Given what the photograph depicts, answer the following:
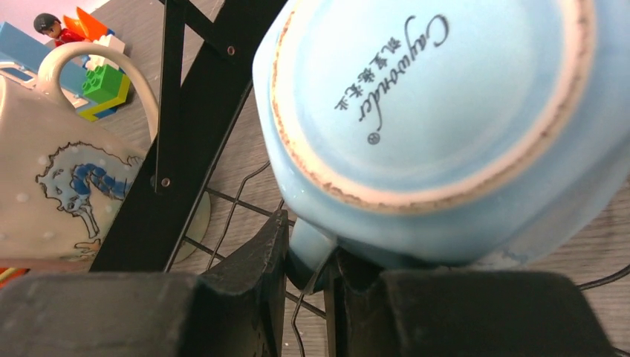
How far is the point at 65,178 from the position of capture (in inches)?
6.26

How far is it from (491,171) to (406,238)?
2.4 cm

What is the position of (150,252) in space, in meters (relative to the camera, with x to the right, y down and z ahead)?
(-0.101, 0.044, 0.202)

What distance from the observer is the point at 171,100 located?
186 millimetres

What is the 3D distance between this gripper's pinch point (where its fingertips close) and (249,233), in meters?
0.09

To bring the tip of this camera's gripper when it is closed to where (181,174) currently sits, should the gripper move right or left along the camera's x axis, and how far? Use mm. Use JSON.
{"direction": "left", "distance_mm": 80}

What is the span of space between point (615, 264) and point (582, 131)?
4.43 inches

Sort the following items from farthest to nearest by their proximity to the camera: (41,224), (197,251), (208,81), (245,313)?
(197,251)
(208,81)
(41,224)
(245,313)

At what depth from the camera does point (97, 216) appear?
0.18 meters

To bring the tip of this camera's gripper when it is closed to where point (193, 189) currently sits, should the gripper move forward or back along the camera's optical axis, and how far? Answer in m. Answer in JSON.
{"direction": "forward", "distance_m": 0.067}

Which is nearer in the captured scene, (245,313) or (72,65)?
(245,313)

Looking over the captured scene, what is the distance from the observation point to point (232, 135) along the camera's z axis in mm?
269

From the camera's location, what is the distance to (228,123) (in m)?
0.23

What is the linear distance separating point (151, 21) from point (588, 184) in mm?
479

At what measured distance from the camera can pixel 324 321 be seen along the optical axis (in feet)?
0.60

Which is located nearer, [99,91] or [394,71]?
[394,71]

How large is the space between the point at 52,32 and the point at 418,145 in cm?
46.6

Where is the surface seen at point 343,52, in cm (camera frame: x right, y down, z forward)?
(0.8, -3.3, 8.3)

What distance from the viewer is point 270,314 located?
0.08m

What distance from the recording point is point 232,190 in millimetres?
250

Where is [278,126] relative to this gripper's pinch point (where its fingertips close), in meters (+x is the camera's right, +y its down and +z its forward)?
(-0.006, -0.033, -0.060)

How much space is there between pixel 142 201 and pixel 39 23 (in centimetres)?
32.8

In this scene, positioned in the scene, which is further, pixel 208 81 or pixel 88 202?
pixel 208 81

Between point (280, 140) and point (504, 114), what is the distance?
0.178ft

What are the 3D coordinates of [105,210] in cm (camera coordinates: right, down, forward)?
(-11.5, 1.6, 17.9)

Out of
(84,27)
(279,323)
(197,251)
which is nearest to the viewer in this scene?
(279,323)

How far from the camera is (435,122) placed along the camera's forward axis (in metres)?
0.07
